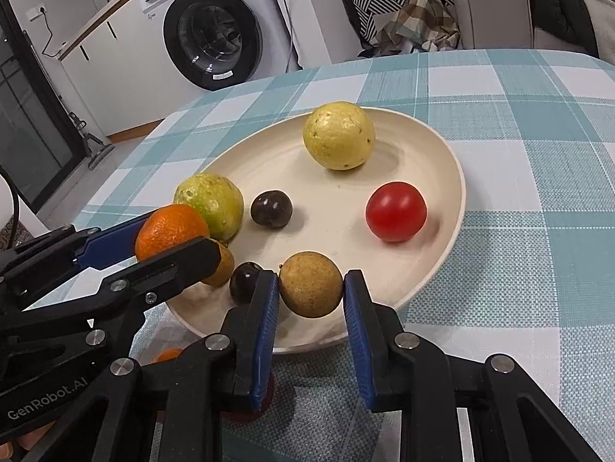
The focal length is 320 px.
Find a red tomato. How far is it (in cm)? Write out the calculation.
Pixel: (396, 209)
Edges: (371, 231), (419, 193)
Span in the image = √((419 − 371)² + (231 − 193)²) = 61 px
Actual span ≈ 3.1 cm
Depth = focal length × actual span / span in the image = 320 × 3.1 / 61 = 16.3 cm
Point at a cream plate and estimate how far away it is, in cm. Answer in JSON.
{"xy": [327, 223], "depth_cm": 19.7}
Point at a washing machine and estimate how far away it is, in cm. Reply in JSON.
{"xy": [235, 3], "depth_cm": 97.6}
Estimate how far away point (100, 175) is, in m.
1.798
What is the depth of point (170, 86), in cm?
151.6
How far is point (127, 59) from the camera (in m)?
1.455
